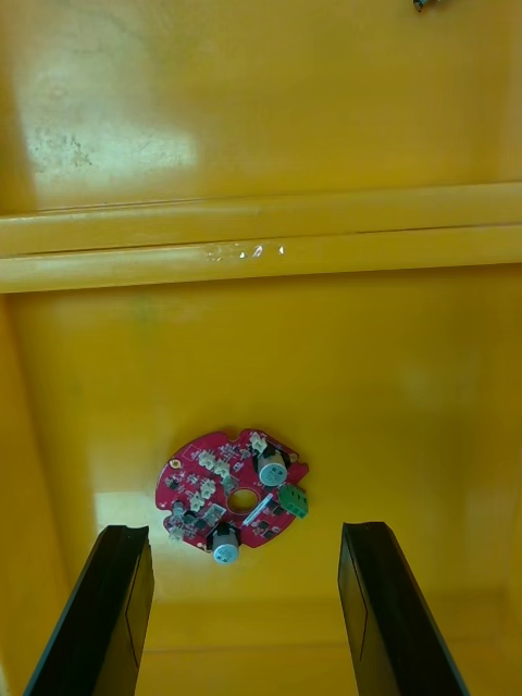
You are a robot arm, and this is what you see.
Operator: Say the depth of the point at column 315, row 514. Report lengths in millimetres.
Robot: 273 millimetres.
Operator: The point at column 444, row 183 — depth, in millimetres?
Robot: 222 millimetres.
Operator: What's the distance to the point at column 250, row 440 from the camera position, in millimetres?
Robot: 247 millimetres.
